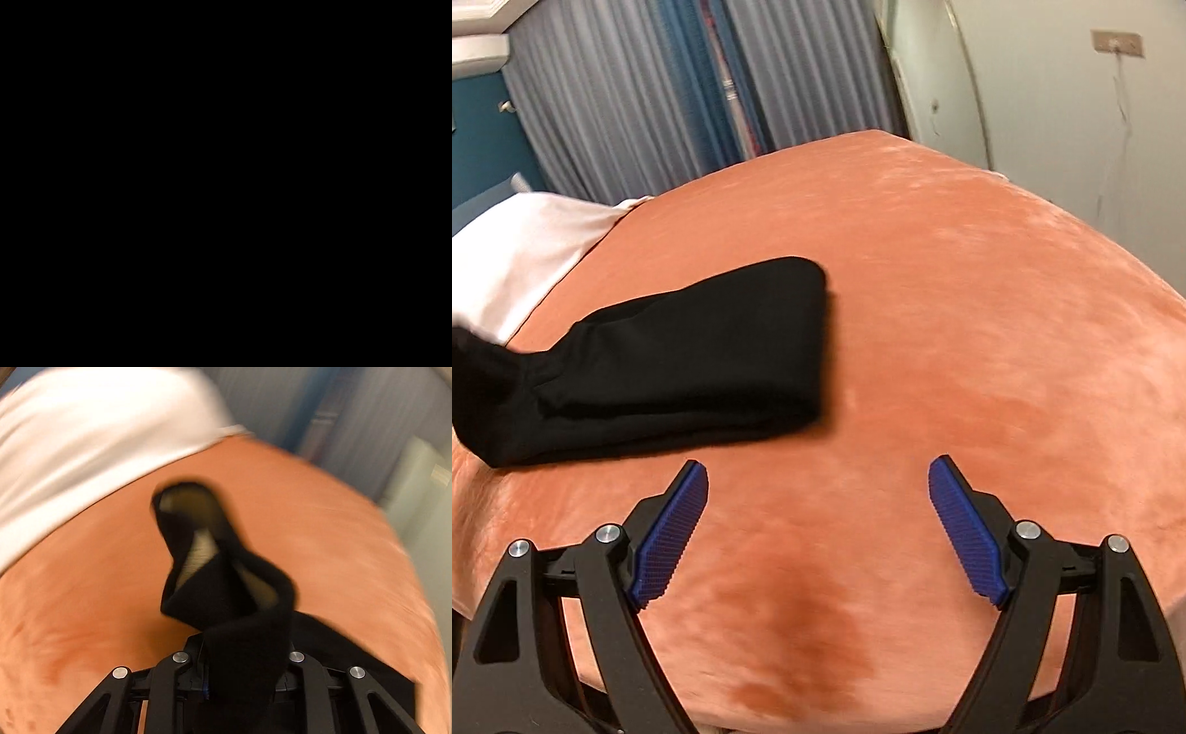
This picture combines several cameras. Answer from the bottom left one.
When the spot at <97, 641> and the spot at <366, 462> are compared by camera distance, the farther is the spot at <366, 462>.
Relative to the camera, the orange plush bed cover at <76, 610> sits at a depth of 222mm.
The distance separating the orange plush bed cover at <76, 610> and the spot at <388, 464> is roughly 2242mm.
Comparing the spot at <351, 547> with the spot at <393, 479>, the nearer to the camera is the spot at <351, 547>.
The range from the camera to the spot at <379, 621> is 347mm.
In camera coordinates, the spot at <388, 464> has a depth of 1316mm.
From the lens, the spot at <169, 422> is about 600mm away.
